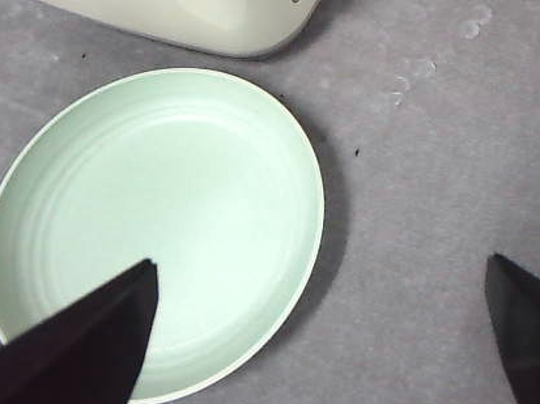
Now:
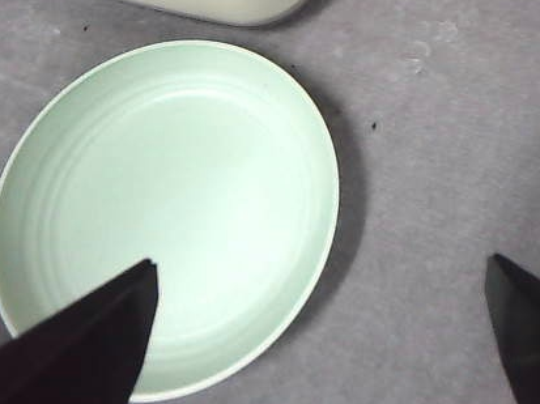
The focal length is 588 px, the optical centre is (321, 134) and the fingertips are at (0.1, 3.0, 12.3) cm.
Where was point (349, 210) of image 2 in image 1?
[332, 229]
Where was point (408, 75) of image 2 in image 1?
[389, 106]
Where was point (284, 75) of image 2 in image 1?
[274, 102]
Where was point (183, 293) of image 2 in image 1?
[172, 306]
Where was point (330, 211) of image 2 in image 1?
[314, 229]
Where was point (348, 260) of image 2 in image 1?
[330, 277]
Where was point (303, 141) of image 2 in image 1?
[291, 164]
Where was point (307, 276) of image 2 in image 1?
[292, 289]
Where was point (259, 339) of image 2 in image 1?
[243, 350]
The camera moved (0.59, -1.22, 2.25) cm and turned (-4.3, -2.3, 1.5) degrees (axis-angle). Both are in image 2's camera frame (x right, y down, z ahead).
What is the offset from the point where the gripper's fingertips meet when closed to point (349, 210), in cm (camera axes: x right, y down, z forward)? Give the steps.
Same point in image 1: (332, 229)
Lens distortion: small
With the camera's turn undone = (332, 229) rotated by (4.3, 2.3, -1.5) degrees = (357, 184)
Shift in y = 184 - 210 = -26 px
Pixels from centre = 184 - 134 = 50 px
Depth = (focal length · move down - pixels from centre · move ahead) / shift = (588 · (-1.22) - 50 · 2.25) / (-26) = (-717.36 - 112.5) / (-26) = -829.86 / (-26) = 31.9 cm
Right of the camera = (x - centre x) · depth / focal length = (349 - 321) · 31.9 / 588 = 1.5 cm
Down from the camera = (y - centre y) · depth / focal length = (210 - 134) · 31.9 / 588 = 4.1 cm
Offset = (right, down, depth) - fingertips = (1.5, 4.1, 31.9) - (0.1, 3.0, 12.3) = (1.4, 1.1, 19.6) cm
If I closed now, would that point be between the fingertips? no
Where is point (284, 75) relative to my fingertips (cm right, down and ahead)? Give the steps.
Same point in image 1: (274, 102)
Lens distortion: small
With the camera's turn undone = (274, 102) rotated by (4.3, 2.3, -1.5) degrees = (296, 59)
Shift in y = 59 - 75 = -16 px
Pixels from centre = 59 - 134 = -75 px
Depth = (focal length · move down - pixels from centre · move ahead) / shift = (588 · (-1.22) - (-75) · 2.25) / (-16) = (-717.36 - (-168.75)) / (-16) = -548.61 / (-16) = 34.3 cm
Right of the camera = (x - centre x) · depth / focal length = (284 - 321) · 34.3 / 588 = -2.2 cm
Down from the camera = (y - centre y) · depth / focal length = (75 - 134) · 34.3 / 588 = -3.4 cm
Offset = (right, down, depth) - fingertips = (-2.2, -3.4, 34.3) - (0.1, 3.0, 12.3) = (-2.3, -6.4, 22.0) cm
If I closed now, would that point be between the fingertips? no
